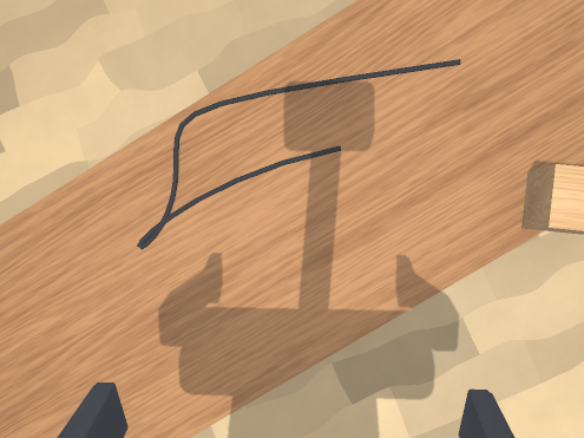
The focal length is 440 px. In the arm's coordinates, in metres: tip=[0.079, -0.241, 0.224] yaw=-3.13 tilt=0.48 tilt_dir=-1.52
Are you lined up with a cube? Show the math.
Cube: pixel (571, 200)
Going straight down, the gripper lands at: (316, 306)
Offset right in the image: about 0.157 m
Offset up in the image: about 0.074 m
Image right, in the arm's axes = (cos(yaw), sin(yaw)) = (cos(-3.13), sin(-3.13)) = (-1.000, -0.012)
Image up, in the arm's axes = (-sin(yaw), cos(yaw)) = (0.012, -1.000)
Move = offset right * image right + offset up * image up = 0.157 * (-1.000, -0.012) + 0.074 * (0.012, -1.000) = (-0.156, -0.076) m
Goal = tip + move = (0.079, -0.241) + (-0.156, -0.076) = (-0.077, -0.317) m
Length of the move = sqrt((-0.156)^2 + (-0.076)^2) = 0.174 m
Lined up (within 0.02 m)? 0.174 >= 0.02, so no
